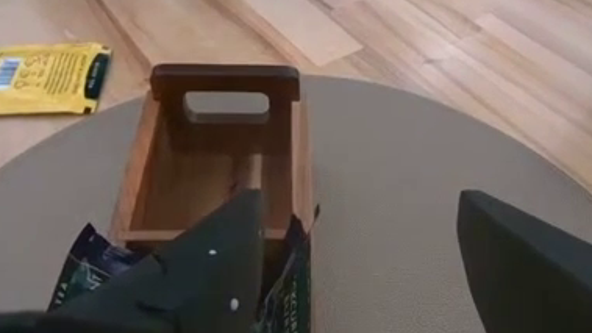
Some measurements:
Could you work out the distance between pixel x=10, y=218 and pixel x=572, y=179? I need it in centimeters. 30.1 cm
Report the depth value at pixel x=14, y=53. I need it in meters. 0.333 m
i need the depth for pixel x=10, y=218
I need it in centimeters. 25.8 cm
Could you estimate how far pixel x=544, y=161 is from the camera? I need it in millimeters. 293 mm
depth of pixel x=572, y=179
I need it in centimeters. 28.5 cm
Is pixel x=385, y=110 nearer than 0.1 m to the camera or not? No
